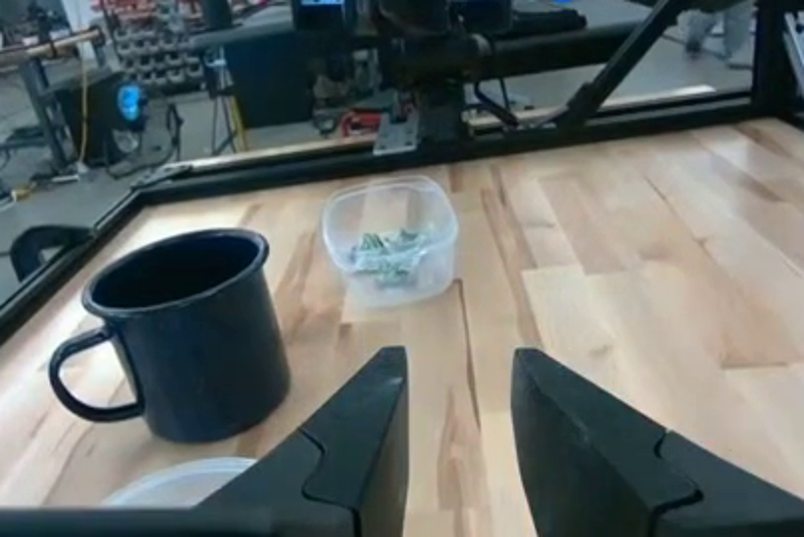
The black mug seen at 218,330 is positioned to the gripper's left.
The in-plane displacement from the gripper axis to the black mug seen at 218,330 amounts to 9.0 cm left and 6.7 cm down.
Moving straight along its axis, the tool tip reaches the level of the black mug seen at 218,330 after 15.6 cm.
